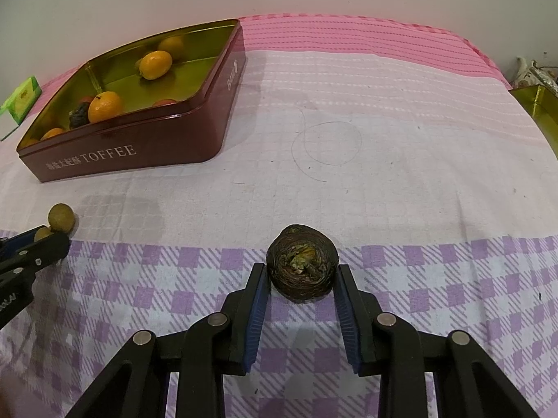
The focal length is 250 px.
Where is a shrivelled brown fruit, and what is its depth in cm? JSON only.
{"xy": [302, 259], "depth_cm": 11.1}
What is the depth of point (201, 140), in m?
0.154
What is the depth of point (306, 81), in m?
0.221
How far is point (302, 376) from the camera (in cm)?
10.1
